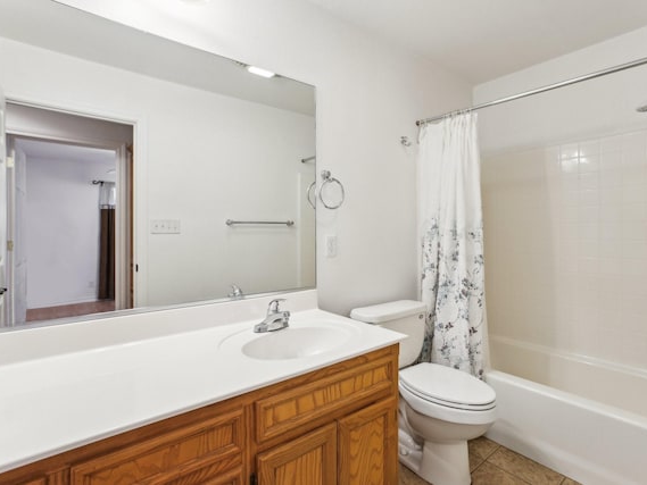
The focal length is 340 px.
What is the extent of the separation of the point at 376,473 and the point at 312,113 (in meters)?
1.56

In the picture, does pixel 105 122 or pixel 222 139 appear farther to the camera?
pixel 222 139

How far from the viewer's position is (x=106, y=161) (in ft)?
4.03

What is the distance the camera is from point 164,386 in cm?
86

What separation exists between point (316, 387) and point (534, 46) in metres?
2.43

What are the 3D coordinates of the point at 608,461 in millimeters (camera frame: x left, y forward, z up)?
(-1271, 1482, -976)

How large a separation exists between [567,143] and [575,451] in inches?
72.3

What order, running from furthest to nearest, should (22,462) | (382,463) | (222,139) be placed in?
(222,139) > (382,463) > (22,462)

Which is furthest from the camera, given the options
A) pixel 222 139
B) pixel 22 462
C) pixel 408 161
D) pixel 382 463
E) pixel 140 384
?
pixel 408 161

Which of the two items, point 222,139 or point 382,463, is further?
point 222,139

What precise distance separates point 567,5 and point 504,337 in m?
2.11

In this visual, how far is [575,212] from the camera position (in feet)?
7.28

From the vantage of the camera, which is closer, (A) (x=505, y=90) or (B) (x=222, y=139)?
(B) (x=222, y=139)

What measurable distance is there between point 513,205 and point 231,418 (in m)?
2.46

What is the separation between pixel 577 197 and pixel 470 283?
1.05 meters

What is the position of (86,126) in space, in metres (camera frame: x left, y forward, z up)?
(0.80, 1.18, 0.39)

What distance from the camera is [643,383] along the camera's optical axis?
190 centimetres

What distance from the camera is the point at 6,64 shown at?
3.46 ft

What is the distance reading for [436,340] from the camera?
199cm

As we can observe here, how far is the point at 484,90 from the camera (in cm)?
265

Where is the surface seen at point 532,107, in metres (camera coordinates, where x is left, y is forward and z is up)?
(-1.51, 2.41, 0.97)

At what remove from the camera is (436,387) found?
154 cm

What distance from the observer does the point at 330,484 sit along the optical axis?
1.05m
